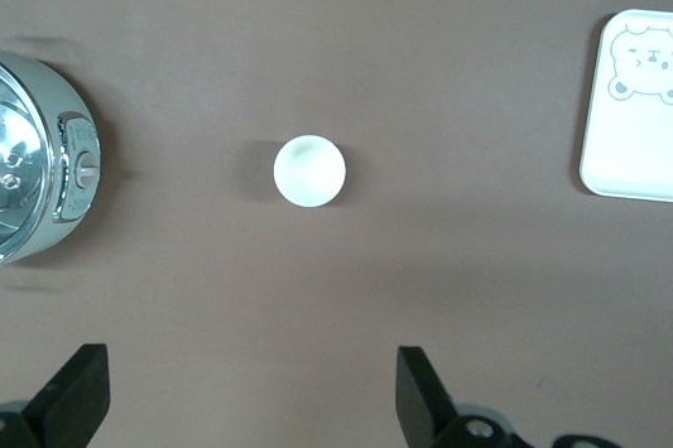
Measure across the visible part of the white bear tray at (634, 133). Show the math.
Real size ~ 22.3 cm
Edges: (631, 10), (631, 197)
Size in pixels = 197 - 10 = 187 px
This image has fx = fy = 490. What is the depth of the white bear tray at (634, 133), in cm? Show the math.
Distance from the camera = focal length * real size / size in pixels = 490 * 22.3 / 187 = 58.4 cm
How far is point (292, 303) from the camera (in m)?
0.631
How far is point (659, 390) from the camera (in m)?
0.626
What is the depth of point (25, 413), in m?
0.117
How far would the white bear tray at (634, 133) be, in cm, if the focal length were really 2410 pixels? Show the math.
Distance from the camera = focal length * real size / size in pixels = 2410 * 22.3 / 187 = 287.4 cm
